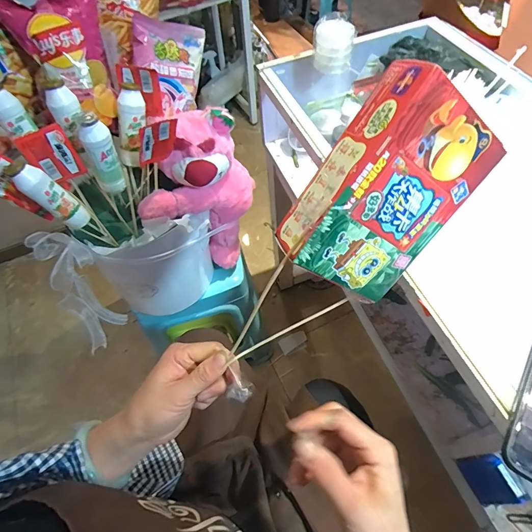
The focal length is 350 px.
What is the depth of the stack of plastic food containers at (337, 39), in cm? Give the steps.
Edges: (335, 12), (335, 74)
Physical size ~ 11.3 cm
Size in the image = 74 - 12 = 62 px
Depth = focal length * physical size / size in the image = 350 * 11.3 / 62 = 63.8 cm
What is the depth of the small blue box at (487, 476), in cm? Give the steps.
Edges: (456, 460), (527, 499)
Physical size ~ 9.2 cm
Size in the image = sqrt((527 - 456)**2 + (499 - 460)**2) = 81 px
Depth = focal length * physical size / size in the image = 350 * 9.2 / 81 = 39.8 cm
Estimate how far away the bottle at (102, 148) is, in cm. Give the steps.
Edges: (85, 113), (120, 193)
Physical size ~ 11.9 cm
Size in the image = sqrt((120 - 85)**2 + (193 - 113)**2) = 87 px
Depth = focal length * physical size / size in the image = 350 * 11.9 / 87 = 47.9 cm
